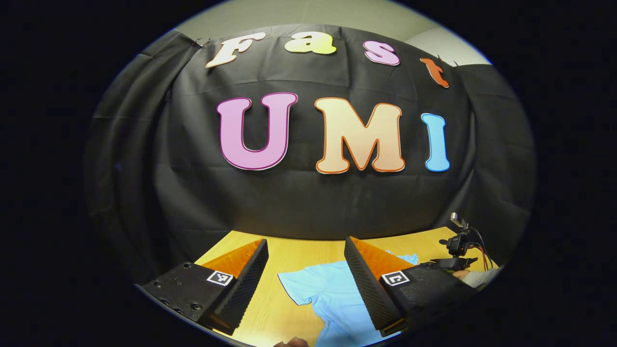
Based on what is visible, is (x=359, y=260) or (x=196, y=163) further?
(x=196, y=163)

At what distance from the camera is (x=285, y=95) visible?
1.514 ft

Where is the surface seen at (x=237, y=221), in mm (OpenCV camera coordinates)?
(-296, 219, 570)

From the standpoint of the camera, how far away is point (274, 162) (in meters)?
0.50

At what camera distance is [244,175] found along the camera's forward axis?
519 mm

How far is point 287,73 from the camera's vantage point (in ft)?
1.55

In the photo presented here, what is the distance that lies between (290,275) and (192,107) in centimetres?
83.2

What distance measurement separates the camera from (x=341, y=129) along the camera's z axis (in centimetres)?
48.2

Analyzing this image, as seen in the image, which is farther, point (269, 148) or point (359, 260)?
point (269, 148)

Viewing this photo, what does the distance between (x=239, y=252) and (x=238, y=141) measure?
1.579ft

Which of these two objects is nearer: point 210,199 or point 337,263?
point 337,263

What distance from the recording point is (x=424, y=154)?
0.48 meters

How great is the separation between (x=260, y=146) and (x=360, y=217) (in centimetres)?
46.9

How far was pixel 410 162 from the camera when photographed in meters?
0.49

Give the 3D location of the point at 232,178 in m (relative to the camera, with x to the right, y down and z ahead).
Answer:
(-0.285, 0.009, 0.524)

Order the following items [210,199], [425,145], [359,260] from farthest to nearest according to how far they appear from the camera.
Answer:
[210,199] → [425,145] → [359,260]

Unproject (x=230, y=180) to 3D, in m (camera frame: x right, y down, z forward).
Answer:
(-0.295, 0.019, 0.526)

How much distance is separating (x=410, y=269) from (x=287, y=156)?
480 mm

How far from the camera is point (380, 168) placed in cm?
49.6

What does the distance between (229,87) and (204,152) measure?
319 mm

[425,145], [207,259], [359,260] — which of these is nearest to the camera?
[359,260]

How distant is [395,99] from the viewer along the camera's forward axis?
46.7 centimetres

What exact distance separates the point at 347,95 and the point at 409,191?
474 mm
